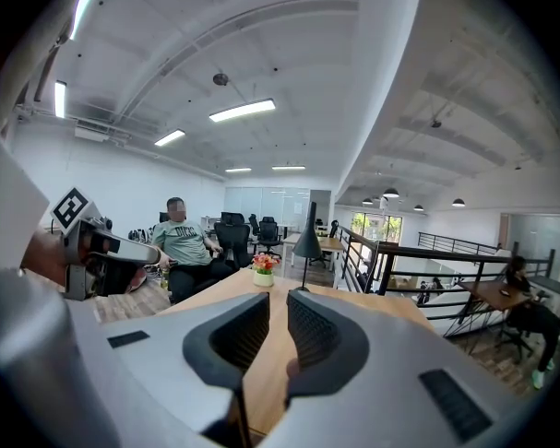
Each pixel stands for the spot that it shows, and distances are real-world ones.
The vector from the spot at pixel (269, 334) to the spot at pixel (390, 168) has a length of 553.0 centimeters.
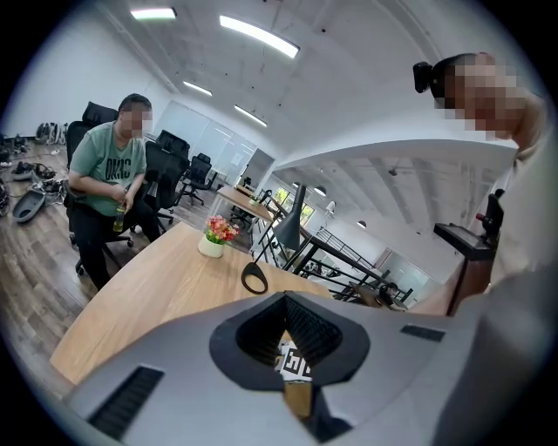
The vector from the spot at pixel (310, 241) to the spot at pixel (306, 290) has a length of 60.1 centimeters.
